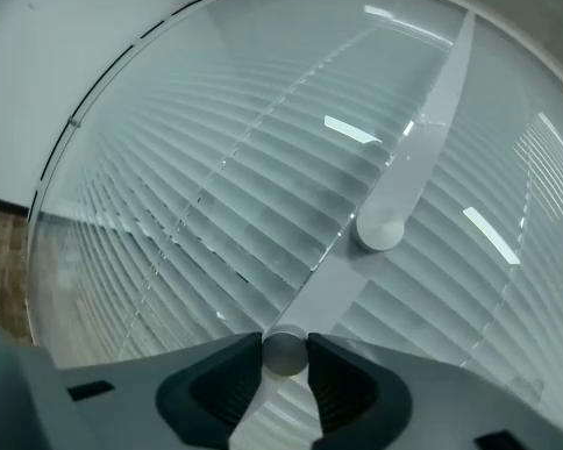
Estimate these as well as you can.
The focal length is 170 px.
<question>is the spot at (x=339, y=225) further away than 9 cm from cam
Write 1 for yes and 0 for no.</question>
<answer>1</answer>
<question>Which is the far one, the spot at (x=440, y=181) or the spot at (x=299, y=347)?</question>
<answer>The spot at (x=440, y=181)</answer>
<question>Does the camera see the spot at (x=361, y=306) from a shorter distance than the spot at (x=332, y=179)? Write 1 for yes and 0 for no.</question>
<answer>1</answer>
